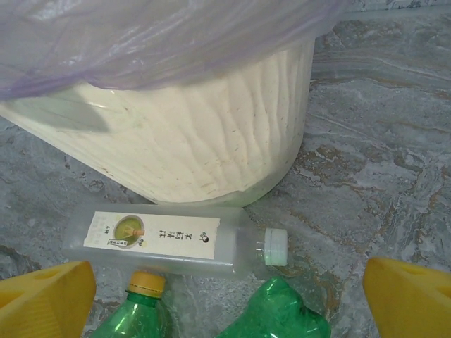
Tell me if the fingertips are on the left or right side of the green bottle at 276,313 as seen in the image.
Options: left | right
left
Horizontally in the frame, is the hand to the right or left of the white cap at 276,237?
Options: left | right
left
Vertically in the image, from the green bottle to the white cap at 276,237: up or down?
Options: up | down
up
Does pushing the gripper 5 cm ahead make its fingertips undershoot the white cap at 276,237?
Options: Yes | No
Yes
